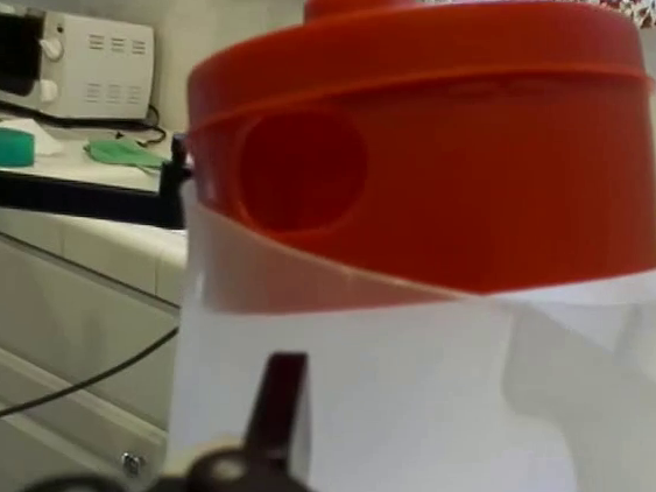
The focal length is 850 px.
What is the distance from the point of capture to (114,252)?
0.952 meters

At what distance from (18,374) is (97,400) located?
0.471ft

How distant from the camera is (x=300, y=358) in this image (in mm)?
150

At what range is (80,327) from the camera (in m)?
0.994

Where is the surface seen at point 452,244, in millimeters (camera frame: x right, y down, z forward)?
(25, 0, 173)

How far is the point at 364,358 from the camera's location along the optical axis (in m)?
0.173

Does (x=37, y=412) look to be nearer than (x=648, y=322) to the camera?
No

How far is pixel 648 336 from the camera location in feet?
0.557

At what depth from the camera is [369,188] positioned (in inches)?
6.98

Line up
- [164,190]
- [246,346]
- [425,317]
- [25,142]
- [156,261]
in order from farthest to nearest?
[25,142]
[156,261]
[164,190]
[246,346]
[425,317]

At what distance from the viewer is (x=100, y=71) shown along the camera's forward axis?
168.0 centimetres

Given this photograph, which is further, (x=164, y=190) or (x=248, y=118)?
(x=164, y=190)

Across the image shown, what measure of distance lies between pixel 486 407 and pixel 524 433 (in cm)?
1.0

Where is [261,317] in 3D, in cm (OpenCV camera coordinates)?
(-1.4, 1.6, 18.8)

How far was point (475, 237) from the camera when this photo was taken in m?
0.172

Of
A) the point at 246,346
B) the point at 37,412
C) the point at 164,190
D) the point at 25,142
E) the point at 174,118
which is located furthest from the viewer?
the point at 174,118

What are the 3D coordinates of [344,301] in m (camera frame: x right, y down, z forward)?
(0.003, 0.011, 0.173)

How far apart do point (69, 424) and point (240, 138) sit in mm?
888

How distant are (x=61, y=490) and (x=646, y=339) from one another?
11.6 centimetres

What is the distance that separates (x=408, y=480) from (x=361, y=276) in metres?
0.043

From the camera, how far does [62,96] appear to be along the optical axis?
1.592 metres

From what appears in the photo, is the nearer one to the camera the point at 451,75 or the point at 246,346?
the point at 451,75
